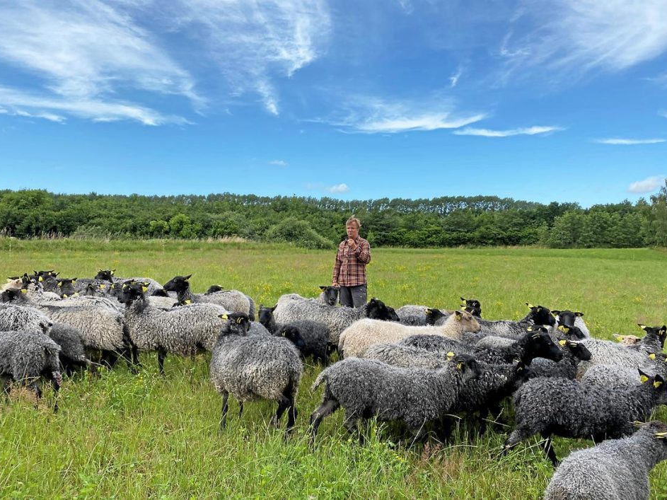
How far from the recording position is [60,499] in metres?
3.47

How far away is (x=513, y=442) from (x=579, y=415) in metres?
0.85

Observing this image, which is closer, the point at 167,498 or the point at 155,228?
the point at 167,498

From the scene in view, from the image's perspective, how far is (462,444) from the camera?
5.18 m

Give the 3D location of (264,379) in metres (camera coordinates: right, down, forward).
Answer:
(-0.91, 1.71, 5.47)

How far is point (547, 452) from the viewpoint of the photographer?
472 centimetres

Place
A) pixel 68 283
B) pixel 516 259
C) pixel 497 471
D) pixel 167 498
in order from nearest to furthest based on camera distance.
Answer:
1. pixel 167 498
2. pixel 497 471
3. pixel 68 283
4. pixel 516 259

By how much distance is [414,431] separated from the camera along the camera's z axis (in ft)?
17.0

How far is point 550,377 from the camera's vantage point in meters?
5.42

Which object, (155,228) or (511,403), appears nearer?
(511,403)

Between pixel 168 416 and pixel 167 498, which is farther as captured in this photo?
pixel 168 416

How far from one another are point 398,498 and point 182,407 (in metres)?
3.31

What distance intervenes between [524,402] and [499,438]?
2.57ft

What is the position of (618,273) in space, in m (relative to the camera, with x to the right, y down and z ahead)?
(19.79, 1.63, 28.70)

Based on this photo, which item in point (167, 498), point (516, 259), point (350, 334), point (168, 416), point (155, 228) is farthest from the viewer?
point (155, 228)

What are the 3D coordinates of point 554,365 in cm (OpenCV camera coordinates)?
(339, 178, 634)

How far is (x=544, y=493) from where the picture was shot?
365 centimetres

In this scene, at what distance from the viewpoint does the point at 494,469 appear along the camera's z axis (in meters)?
4.59

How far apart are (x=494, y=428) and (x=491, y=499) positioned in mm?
1891

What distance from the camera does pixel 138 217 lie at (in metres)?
78.2

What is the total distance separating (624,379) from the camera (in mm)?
5849

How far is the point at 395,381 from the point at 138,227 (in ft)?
259

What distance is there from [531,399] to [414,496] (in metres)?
1.93
